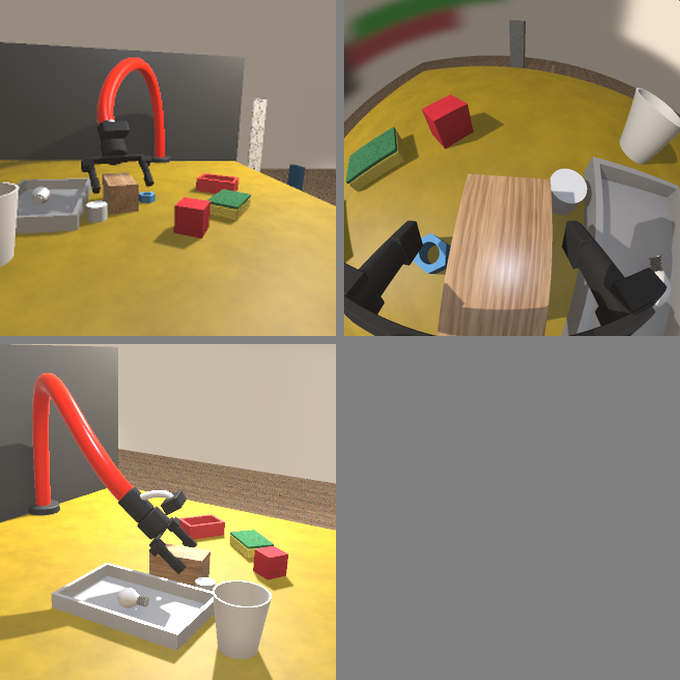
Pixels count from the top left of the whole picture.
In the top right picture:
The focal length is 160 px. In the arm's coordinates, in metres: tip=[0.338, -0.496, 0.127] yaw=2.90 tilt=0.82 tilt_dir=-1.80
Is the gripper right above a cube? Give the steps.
Cube: at (448, 120)
Where the gripper would land if it went straight down: (494, 247)
Gap right in the image ≈ -0.056 m
Gap up in the image ≈ 0.138 m
Image right, in the arm's axes = (cos(yaw), sin(yaw)) = (cos(2.90), sin(2.90)) = (-0.971, 0.239)
Image up, in the arm's axes = (-sin(yaw), cos(yaw)) = (-0.239, -0.971)
Move = gap right · image right + gap up · image up = -0.056 · (-0.971, 0.239) + 0.138 · (-0.239, -0.971) = (0.021, -0.147) m
New position = tip + move = (0.338, -0.496) + (0.021, -0.147) = (0.359, -0.643) m
Distance to move = √(0.021² + (-0.147)²) = 0.148 m
Lined up (within 0.02 m)? 0.148 ≥ 0.02, so no
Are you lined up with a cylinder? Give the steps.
Cylinder: at (566, 191)
Where the gripper would land if it went straight down: (494, 247)
Gap right in the image ≈ 0.066 m
Gap up in the image ≈ 0.041 m
Image right, in the arm's axes = (cos(yaw), sin(yaw)) = (cos(2.90), sin(2.90)) = (-0.971, 0.239)
Image up, in the arm's axes = (-sin(yaw), cos(yaw)) = (-0.239, -0.971)
Move = gap right · image right + gap up · image up = 0.066 · (-0.971, 0.239) + 0.041 · (-0.239, -0.971) = (-0.074, -0.024) m
New position = tip + move = (0.338, -0.496) + (-0.074, -0.024) = (0.264, -0.520) m
Distance to move = √((-0.074)² + (-0.024)²) = 0.078 m
Lined up (within 0.02 m)? 0.078 ≥ 0.02, so no
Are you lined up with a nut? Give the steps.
Nut: at (424, 253)
Where the gripper would land if it went straight down: (494, 247)
Gap right in the image ≈ -0.065 m
Gap up in the image ≈ -0.011 m
Image right, in the arm's axes = (cos(yaw), sin(yaw)) = (cos(2.90), sin(2.90)) = (-0.971, 0.239)
Image up, in the arm's axes = (-sin(yaw), cos(yaw)) = (-0.239, -0.971)
Move = gap right · image right + gap up · image up = -0.065 · (-0.971, 0.239) + (-0.011) · (-0.239, -0.971) = (0.066, -0.005) m
New position = tip + move = (0.338, -0.496) + (0.066, -0.005) = (0.404, -0.501) m
Distance to move = √(0.066² + (-0.005)²) = 0.066 m
Lined up (within 0.02 m)? 0.066 ≥ 0.02, so no
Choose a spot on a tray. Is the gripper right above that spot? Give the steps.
Tray: at (630, 247)
Where the gripper would land if it went straight down: (494, 247)
Gap right in the image ≈ 0.144 m
Gap up in the image ≈ -0.019 m
Image right, in the arm's axes = (cos(yaw), sin(yaw)) = (cos(2.90), sin(2.90)) = (-0.971, 0.239)
Image up, in the arm's axes = (-sin(yaw), cos(yaw)) = (-0.239, -0.971)
Move = gap right · image right + gap up · image up = 0.144 · (-0.971, 0.239) + (-0.019) · (-0.239, -0.971) = (-0.135, 0.053) m
New position = tip + move = (0.338, -0.496) + (-0.135, 0.053) = (0.203, -0.443) m
Distance to move = √((-0.135)² + 0.053²) = 0.145 m
Lined up (within 0.02 m)? 0.145 ≥ 0.02, so no
